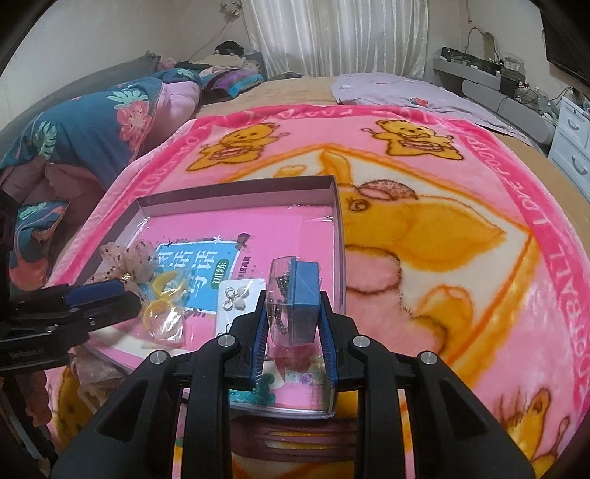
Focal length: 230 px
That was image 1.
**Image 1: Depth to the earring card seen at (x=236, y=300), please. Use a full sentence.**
The earring card seen at (x=236, y=300) is at a depth of 17.2 cm.

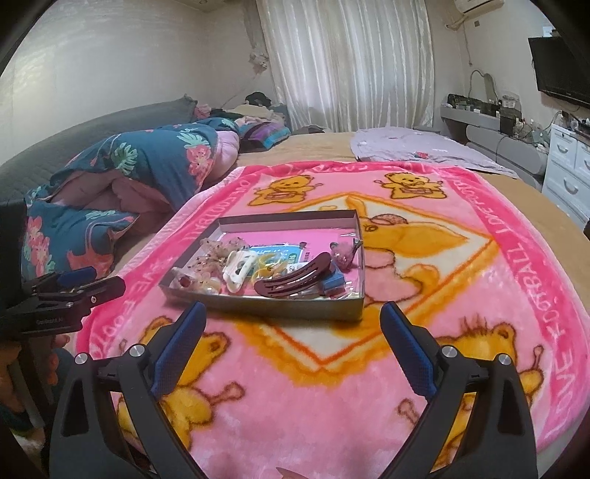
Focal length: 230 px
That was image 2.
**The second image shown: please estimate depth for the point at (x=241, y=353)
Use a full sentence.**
The point at (x=241, y=353) sits 23.6 cm from the camera.

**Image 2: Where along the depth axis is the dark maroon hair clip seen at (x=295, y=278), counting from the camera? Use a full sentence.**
The distance between the lens and the dark maroon hair clip seen at (x=295, y=278) is 29.2 cm.

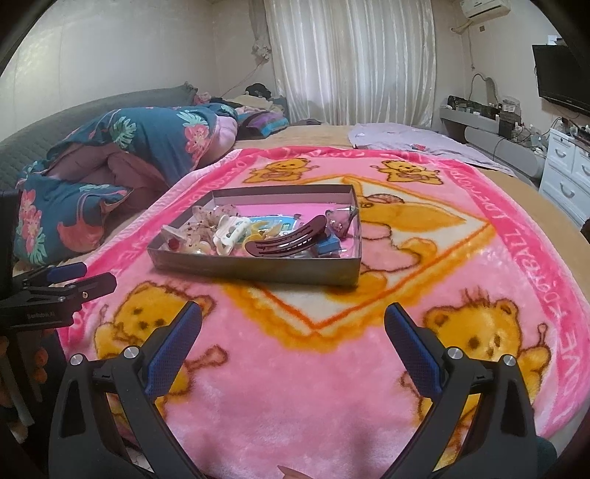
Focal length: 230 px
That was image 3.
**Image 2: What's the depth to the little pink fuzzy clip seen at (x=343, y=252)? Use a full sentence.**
The estimated depth of the little pink fuzzy clip seen at (x=343, y=252) from the camera is 31.6 cm.

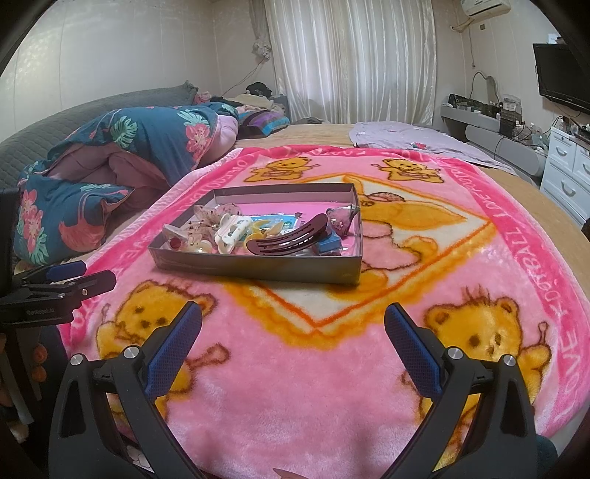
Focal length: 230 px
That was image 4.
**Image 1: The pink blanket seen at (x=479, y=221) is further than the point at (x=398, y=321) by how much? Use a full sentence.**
The depth gap between the point at (x=398, y=321) and the farther pink blanket seen at (x=479, y=221) is 5.1 cm.

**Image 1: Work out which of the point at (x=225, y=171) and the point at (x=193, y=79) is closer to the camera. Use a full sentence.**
Looking at the point at (x=225, y=171) and the point at (x=193, y=79), the camera sits closer to the point at (x=225, y=171).

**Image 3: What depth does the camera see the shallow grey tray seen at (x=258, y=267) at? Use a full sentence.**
The camera is separated from the shallow grey tray seen at (x=258, y=267) by 25.5 cm.

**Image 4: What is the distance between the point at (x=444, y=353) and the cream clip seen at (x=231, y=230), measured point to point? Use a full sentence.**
Going straight from the point at (x=444, y=353) to the cream clip seen at (x=231, y=230) covers 30.3 cm.

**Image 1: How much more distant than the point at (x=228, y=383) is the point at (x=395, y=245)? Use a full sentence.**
The difference in camera distance, the point at (x=395, y=245) minus the point at (x=228, y=383), is 14.6 cm.

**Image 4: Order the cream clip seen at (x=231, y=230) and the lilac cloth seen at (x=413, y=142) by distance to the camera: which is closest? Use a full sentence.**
Out of the cream clip seen at (x=231, y=230) and the lilac cloth seen at (x=413, y=142), closest to the camera is the cream clip.

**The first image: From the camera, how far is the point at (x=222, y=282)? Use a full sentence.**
The point at (x=222, y=282) has a depth from the camera of 18.4 cm.

